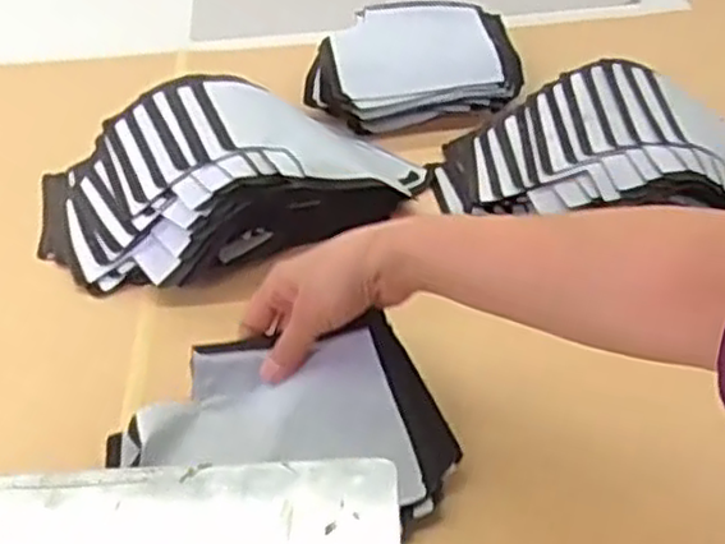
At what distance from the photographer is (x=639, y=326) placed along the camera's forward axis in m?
0.429

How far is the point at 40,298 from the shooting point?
679 mm

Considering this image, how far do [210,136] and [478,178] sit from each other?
216 mm

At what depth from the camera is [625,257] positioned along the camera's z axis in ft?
1.380

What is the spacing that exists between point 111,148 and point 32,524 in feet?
1.431

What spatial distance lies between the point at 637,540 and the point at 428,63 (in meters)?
0.533

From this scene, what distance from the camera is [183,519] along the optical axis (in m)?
0.333

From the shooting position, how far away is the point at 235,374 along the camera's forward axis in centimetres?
55.1

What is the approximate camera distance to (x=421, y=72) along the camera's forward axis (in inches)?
33.04

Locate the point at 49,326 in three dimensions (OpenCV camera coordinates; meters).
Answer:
(-0.228, 0.040, 0.659)

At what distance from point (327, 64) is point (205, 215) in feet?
0.932

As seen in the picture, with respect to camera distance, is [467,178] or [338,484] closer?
[338,484]

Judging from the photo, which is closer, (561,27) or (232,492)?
(232,492)

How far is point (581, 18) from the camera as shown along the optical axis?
1017 millimetres

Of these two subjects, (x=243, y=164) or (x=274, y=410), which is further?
(x=243, y=164)

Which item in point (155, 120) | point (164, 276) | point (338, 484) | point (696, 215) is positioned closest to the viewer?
point (338, 484)

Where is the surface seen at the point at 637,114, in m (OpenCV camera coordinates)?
(0.220, -0.127, 0.667)

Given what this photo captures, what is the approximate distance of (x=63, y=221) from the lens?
72.4 cm

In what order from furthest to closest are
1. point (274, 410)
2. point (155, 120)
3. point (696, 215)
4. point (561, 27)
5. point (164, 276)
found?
point (561, 27), point (155, 120), point (164, 276), point (274, 410), point (696, 215)

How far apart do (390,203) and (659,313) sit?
12.76 inches

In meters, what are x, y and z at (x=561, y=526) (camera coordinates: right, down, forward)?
(0.110, 0.141, 0.460)

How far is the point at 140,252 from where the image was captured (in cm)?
65.9

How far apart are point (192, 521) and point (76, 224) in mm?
431
